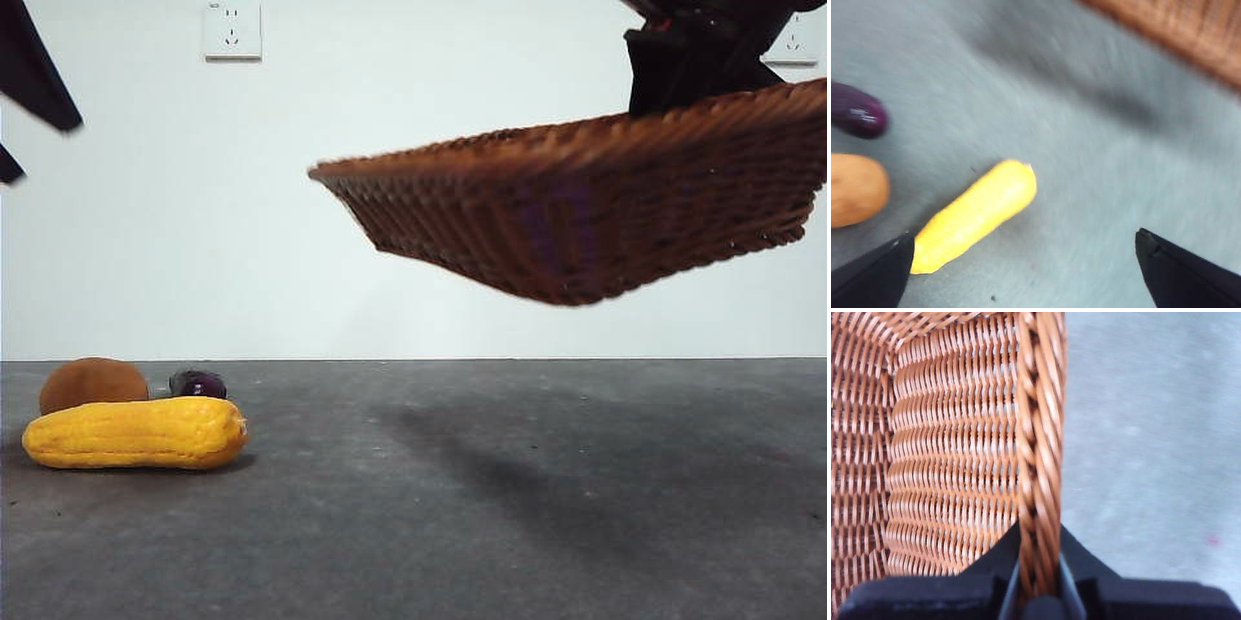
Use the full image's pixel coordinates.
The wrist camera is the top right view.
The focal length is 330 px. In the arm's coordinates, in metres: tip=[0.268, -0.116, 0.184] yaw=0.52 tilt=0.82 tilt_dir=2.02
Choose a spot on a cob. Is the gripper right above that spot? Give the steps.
Cob: pixel (973, 214)
Going straight down, the gripper lands at: (1011, 292)
Error right in the picture ≈ -0.034 m
Error up in the picture ≈ 0.056 m
Picture right, in the arm's axes = (cos(yaw), sin(yaw)) = (cos(0.52), sin(0.52)) = (0.868, 0.497)
Picture up, in the arm's axes = (-sin(yaw), cos(yaw)) = (-0.497, 0.868)
Move = error right * picture right + error up * picture up = -0.034 * (0.868, 0.497) + 0.056 * (-0.497, 0.868) = (-0.057, 0.032) m
Goal = tip + move = (0.268, -0.116) + (-0.057, 0.032) = (0.211, -0.084) m
Distance to move = sqrt((-0.057)^2 + 0.032^2) = 0.065 m
Lined up (within 0.02 m)? 0.065 >= 0.02, so no
